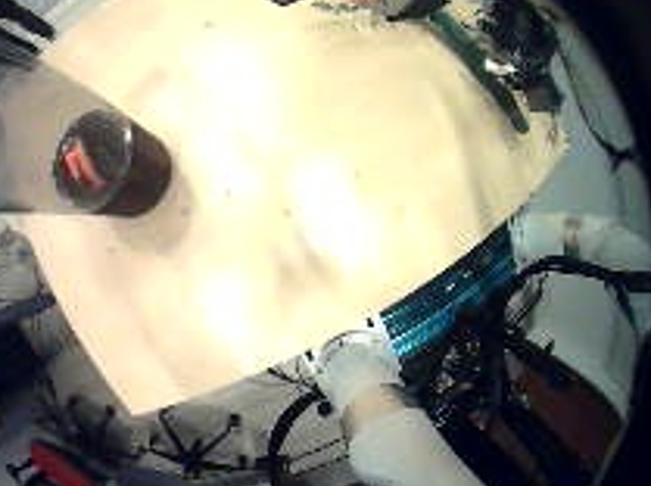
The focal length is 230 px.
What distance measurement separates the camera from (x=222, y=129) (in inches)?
10.42

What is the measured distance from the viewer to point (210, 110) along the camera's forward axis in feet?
0.851

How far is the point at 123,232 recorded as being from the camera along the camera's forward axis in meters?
0.235

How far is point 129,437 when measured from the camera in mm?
851

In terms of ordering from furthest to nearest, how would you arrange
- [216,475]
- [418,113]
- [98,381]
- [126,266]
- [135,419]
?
[216,475]
[135,419]
[98,381]
[418,113]
[126,266]

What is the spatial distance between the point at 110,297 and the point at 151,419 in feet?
4.637

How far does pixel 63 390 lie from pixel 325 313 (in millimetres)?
2031

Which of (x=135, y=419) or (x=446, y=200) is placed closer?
(x=446, y=200)

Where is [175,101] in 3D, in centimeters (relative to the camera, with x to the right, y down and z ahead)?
(-18.2, -20.4, 24.7)

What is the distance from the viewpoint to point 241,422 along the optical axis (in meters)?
1.077

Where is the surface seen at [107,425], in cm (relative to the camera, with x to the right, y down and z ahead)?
(-127.8, 118.7, 74.1)

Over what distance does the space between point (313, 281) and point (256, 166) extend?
162mm

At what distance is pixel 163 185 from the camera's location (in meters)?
0.237

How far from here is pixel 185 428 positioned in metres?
0.987

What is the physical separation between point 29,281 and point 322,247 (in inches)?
74.77

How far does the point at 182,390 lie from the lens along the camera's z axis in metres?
0.263

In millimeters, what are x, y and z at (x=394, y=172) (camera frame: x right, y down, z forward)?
(94, -93, 319)

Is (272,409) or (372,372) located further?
(272,409)

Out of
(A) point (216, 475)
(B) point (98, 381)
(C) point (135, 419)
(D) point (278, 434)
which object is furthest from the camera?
(A) point (216, 475)

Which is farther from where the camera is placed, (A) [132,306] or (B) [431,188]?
(B) [431,188]

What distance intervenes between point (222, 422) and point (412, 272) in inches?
56.14

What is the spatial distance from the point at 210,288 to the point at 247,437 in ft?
4.714

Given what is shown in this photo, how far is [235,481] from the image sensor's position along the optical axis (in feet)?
3.385
